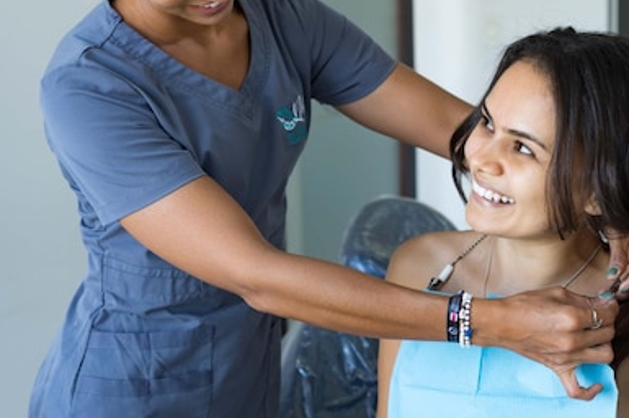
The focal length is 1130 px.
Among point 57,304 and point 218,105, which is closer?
point 218,105

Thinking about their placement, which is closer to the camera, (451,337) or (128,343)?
(451,337)

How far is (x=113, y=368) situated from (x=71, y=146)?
0.90 feet

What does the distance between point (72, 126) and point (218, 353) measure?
33cm

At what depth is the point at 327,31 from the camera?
4.75ft

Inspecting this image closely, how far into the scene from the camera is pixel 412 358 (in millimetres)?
1306

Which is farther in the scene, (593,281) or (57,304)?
(57,304)

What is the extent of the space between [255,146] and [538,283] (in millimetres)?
385

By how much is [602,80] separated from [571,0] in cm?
275

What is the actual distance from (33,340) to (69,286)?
125 mm

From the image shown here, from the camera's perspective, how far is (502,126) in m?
1.25

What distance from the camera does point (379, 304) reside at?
1085 millimetres

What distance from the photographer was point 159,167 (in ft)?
3.70

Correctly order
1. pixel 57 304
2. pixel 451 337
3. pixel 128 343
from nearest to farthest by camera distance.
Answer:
pixel 451 337 < pixel 128 343 < pixel 57 304

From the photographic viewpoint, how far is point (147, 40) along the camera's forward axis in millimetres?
1254

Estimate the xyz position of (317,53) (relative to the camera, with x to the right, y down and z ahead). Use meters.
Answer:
(0.00, -0.20, 1.44)

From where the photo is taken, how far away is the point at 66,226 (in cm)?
212

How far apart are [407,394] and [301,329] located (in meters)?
0.36

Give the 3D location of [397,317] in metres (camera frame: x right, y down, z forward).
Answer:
(0.08, 0.10, 1.09)

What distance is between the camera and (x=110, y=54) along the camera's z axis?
1208 millimetres

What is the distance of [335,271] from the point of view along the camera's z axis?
1101 mm

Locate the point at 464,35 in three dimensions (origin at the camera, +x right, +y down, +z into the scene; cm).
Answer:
(54, -63, 408)

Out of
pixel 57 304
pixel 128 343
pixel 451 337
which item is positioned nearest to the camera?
pixel 451 337
